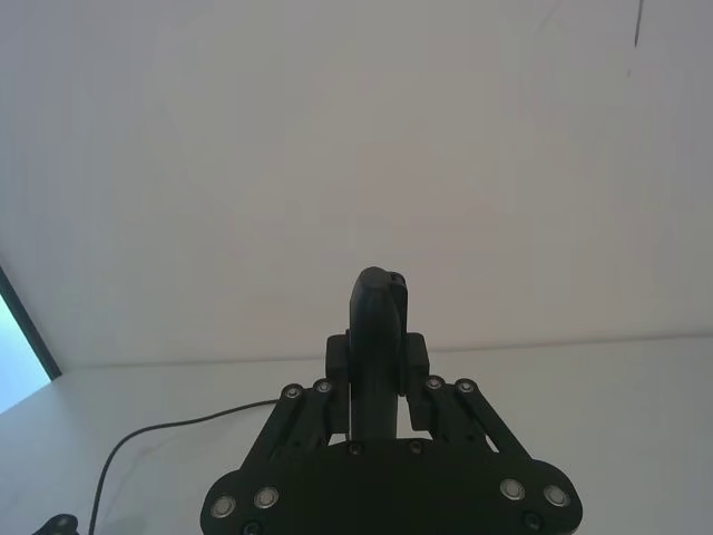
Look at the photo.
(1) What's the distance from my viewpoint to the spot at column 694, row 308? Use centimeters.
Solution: 50.8 centimeters
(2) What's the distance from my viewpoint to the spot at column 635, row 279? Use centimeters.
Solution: 50.7 centimeters
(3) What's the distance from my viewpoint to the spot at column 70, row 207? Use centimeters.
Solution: 65.5 centimeters
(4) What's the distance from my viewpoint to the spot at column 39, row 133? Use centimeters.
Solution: 61.3 centimeters
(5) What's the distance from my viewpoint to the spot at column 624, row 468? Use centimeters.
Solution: 35.2 centimeters
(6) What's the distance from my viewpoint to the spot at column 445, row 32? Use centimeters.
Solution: 45.9 centimeters
